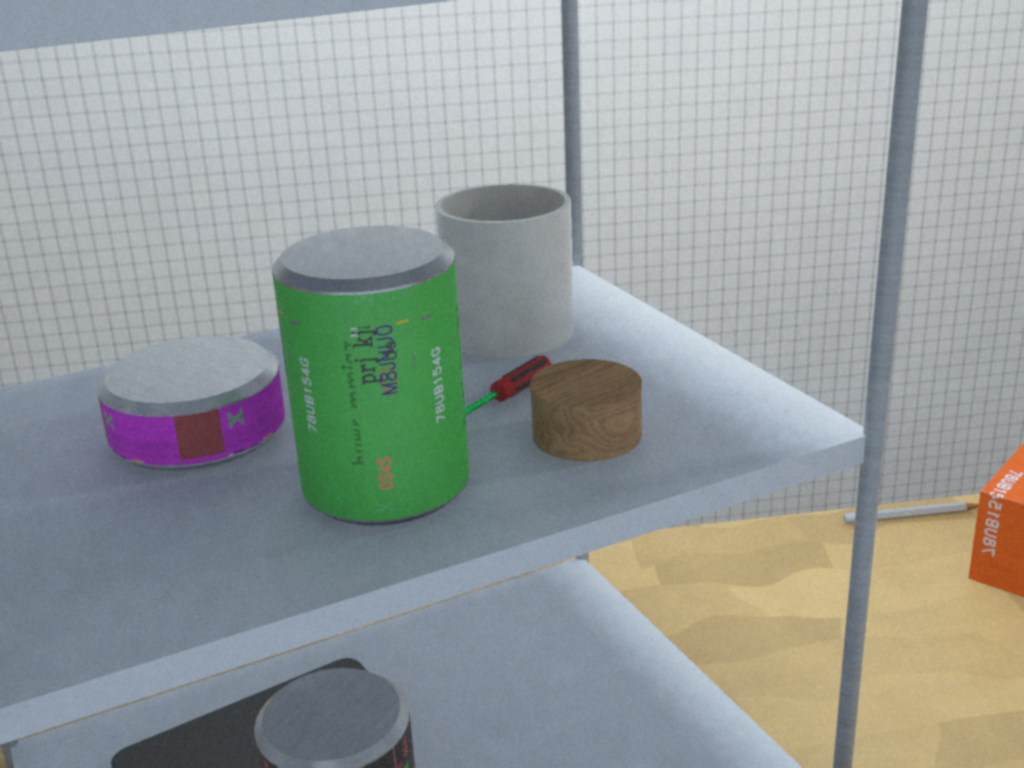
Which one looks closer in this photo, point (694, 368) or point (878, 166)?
point (694, 368)

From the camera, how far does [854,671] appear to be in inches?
24.11

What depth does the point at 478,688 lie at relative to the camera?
0.757 metres

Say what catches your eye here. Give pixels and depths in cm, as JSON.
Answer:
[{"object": "cylinder", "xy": [586, 409], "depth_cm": 53.6}, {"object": "screwdriver", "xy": [512, 382], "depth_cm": 60.6}]

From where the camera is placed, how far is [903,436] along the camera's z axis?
4.065 feet

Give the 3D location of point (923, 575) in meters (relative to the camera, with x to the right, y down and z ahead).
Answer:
(0.297, 0.138, 0.870)

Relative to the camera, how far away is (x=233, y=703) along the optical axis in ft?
2.432

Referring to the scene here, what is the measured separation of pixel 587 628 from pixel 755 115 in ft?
1.682

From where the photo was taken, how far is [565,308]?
0.664 m

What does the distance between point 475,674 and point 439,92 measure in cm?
50.9

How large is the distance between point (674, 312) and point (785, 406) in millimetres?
563

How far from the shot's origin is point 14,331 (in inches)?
42.06

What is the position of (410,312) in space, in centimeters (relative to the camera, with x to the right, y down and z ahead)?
(-3.9, -2.8, 46.7)

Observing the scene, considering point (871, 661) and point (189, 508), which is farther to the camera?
point (871, 661)

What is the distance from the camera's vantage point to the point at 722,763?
0.688 metres

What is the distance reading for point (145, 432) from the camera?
1.788 feet

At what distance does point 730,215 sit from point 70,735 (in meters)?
0.708

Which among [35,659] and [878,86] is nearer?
[35,659]
